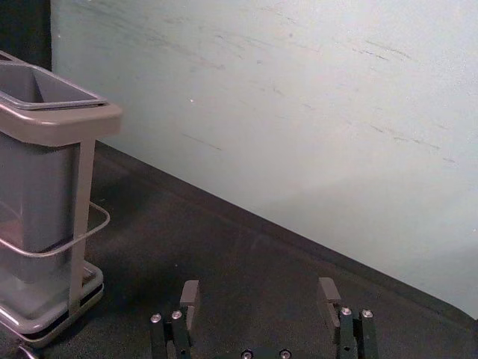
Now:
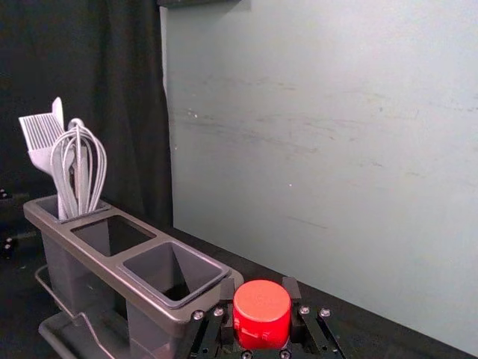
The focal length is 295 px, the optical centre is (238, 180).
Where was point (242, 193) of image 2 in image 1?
[138, 103]
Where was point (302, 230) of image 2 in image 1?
[196, 150]
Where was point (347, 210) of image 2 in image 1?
[242, 133]
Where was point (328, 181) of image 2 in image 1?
[230, 101]
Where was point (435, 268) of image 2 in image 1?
[306, 192]
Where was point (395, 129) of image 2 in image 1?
[299, 58]
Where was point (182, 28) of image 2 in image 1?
out of view
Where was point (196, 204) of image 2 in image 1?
hidden
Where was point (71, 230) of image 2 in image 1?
out of view
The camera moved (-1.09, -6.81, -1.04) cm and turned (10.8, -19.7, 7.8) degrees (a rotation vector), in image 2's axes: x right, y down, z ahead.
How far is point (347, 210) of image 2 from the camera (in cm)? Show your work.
Match in image 1: (242, 133)
Lens distortion: small
With the camera's turn undone = (242, 133) rotated by (-10.8, 19.7, -7.8) degrees = (344, 181)
Disparity in y = 181 - 210 = -29 px
Pixels from centre = 181 - 180 = 1 px
Depth = (focal length · move down - pixels from centre · move ahead) / disparity = (295 · (-6.81) - 1 · (-1.04)) / (-29) = (-2008.95 - (-1.04)) / (-29) = -2007.91 / (-29) = 69.2 cm
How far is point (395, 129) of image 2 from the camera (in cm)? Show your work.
Match in image 1: (299, 58)
Lens distortion: small
With the camera's turn undone = (299, 58) rotated by (-10.8, 19.7, -7.8) degrees = (394, 94)
Disparity in y = 94 - 129 = -35 px
Pixels from centre = 94 - 180 = -86 px
Depth = (focal length · move down - pixels from centre · move ahead) / disparity = (295 · (-6.81) - (-86) · (-1.04)) / (-35) = (-2008.95 - 89.44) / (-35) = -2098.39 / (-35) = 60.0 cm
